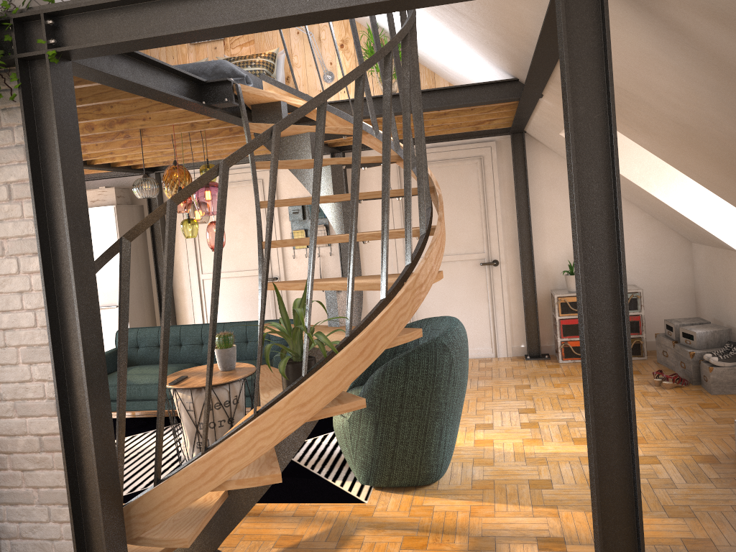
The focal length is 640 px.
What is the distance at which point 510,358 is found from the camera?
676 centimetres

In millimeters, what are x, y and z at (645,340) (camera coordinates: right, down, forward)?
(2710, 892, 6212)

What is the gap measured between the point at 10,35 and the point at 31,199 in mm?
607

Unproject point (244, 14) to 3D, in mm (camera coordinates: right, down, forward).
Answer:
(-425, -810, 2196)

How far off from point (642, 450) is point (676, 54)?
2.78 meters

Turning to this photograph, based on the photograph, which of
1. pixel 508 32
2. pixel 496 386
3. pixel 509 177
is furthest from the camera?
pixel 509 177

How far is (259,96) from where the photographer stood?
3.88 metres

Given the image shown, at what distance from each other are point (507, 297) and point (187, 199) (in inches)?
146

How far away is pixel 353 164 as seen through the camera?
2.80m

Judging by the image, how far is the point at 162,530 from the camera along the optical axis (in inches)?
105

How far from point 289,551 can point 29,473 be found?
4.40 ft

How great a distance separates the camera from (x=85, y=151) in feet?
17.4

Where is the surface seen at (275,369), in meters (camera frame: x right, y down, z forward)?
(-0.50, 0.65, 3.43)

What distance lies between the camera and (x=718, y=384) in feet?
16.4

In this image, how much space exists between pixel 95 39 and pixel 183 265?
17.7 ft

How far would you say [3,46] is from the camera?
2.38 metres

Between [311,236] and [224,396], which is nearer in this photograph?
[311,236]

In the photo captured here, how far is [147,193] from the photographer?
4625mm

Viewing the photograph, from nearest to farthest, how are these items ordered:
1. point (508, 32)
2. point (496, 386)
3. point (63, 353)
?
1. point (63, 353)
2. point (508, 32)
3. point (496, 386)

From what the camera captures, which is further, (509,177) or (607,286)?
(509,177)

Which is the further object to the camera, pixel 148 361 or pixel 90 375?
pixel 148 361

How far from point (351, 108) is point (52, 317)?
2.56 meters

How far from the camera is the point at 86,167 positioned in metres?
6.08
